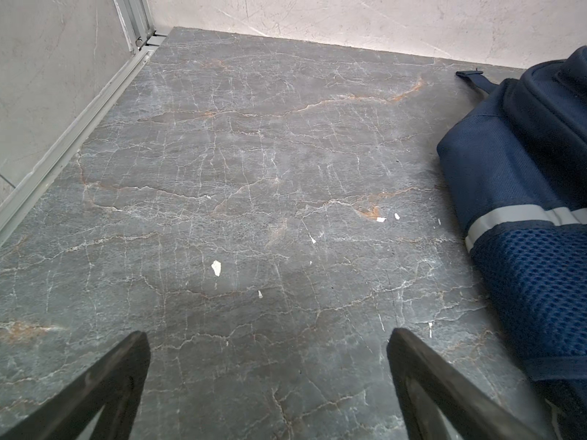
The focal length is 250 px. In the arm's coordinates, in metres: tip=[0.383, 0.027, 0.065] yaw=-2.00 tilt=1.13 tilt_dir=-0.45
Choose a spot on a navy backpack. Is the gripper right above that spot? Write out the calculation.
Navy backpack: at (530, 156)
Where the gripper would land: (265, 371)
Error right in the picture ≈ 0.177 m
Error up in the picture ≈ 0.110 m
Picture right, in the arm's axes = (cos(yaw), sin(yaw)) = (cos(-2.00), sin(-2.00)) = (-0.416, -0.909)
Picture up, in the arm's axes = (-sin(yaw), cos(yaw)) = (0.909, -0.416)
Move = error right × picture right + error up × picture up = 0.177 × (-0.416, -0.909) + 0.110 × (0.909, -0.416) = (0.026, -0.207) m
Goal = tip + move = (0.383, 0.027) + (0.026, -0.207) = (0.409, -0.180) m
Length of the move = √(0.026² + (-0.207)²) = 0.209 m
Lined up (within 0.02 m)? 0.209 ≥ 0.02, so no
